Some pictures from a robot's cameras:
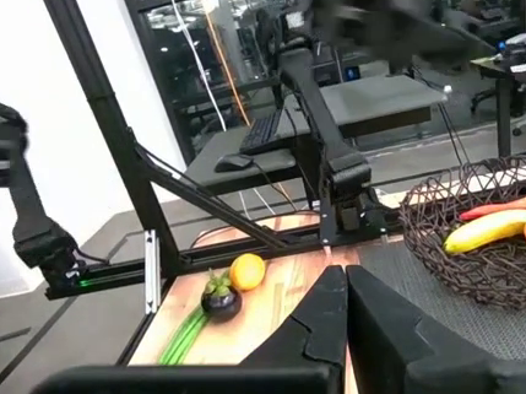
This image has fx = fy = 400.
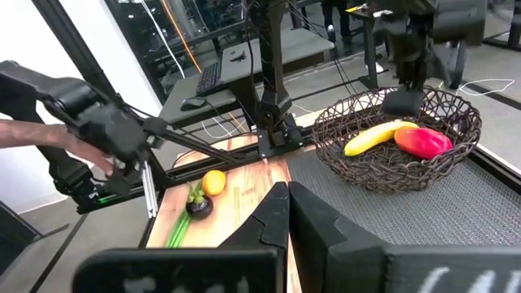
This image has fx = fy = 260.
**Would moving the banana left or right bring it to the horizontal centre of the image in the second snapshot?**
Left

